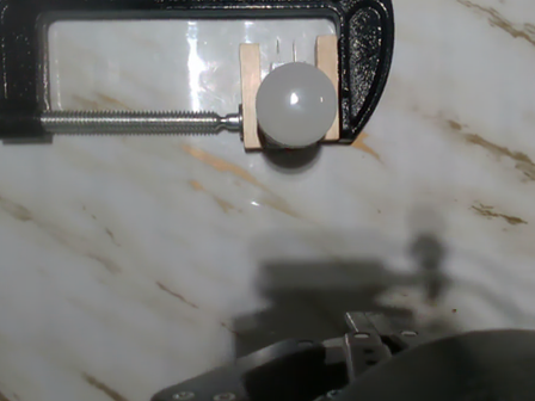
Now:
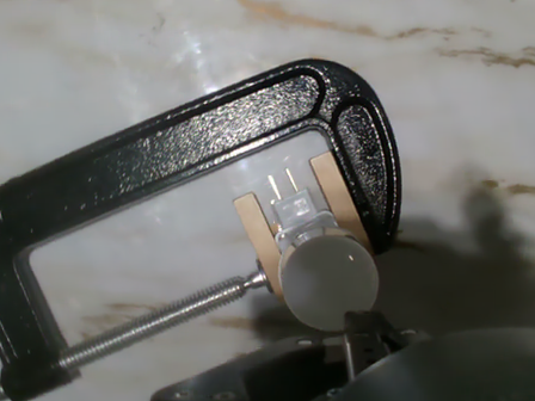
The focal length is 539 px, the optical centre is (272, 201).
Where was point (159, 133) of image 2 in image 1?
out of view
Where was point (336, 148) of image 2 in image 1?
[342, 38]
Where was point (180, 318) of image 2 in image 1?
[156, 126]
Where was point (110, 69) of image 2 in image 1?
out of view
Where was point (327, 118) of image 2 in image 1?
[345, 10]
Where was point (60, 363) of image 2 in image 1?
[41, 119]
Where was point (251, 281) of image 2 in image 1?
[228, 119]
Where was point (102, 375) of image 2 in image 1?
[70, 150]
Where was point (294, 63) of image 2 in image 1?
out of view
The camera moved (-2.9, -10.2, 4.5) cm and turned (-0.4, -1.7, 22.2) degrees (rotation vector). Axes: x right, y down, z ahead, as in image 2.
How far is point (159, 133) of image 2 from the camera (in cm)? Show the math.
Same point in image 1: out of view, so can't triangulate
Depth ≈ 35.5 cm
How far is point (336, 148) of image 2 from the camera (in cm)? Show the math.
Same point in image 1: (342, 38)
Lens distortion: small
Without the rotation = (342, 38) rotated by (0.4, 1.7, -22.2) degrees = (290, 16)
Shift in y = 16 - 148 = -132 px
Pixels from centre = 16 - 201 = -185 px
Depth = (focal length × move down - pixels from centre × move ahead) / shift = (539 × (-10.2) - (-185) × 4.5) / (-132) = (-5497.8 - (-832.5)) / (-132) = -4665.3 / (-132) = 35.3 cm
